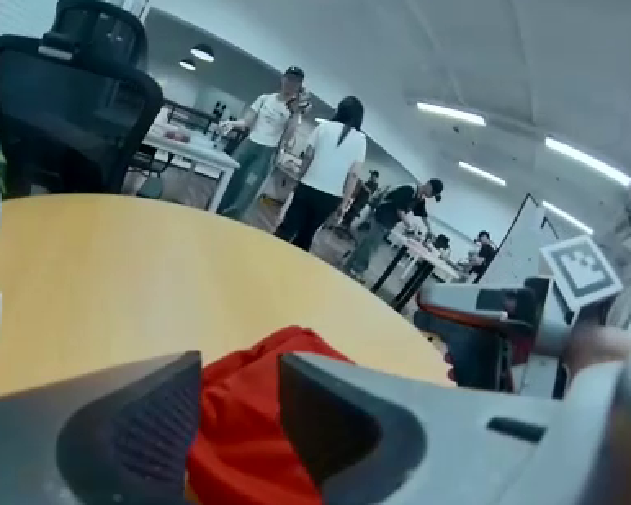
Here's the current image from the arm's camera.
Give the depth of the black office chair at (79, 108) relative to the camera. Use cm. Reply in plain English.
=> The z-distance from the camera to the black office chair at (79, 108) is 34.9 cm.
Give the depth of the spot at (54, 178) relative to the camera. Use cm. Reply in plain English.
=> The z-distance from the camera to the spot at (54, 178) is 41.9 cm.
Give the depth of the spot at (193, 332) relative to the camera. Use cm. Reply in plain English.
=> The z-distance from the camera to the spot at (193, 332) is 26.1 cm.
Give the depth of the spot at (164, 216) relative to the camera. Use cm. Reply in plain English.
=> The z-distance from the camera to the spot at (164, 216) is 45.1 cm.
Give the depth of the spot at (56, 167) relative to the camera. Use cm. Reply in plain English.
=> The z-distance from the camera to the spot at (56, 167) is 41.0 cm.
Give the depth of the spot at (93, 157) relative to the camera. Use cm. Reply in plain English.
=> The z-distance from the camera to the spot at (93, 157) is 44.7 cm.
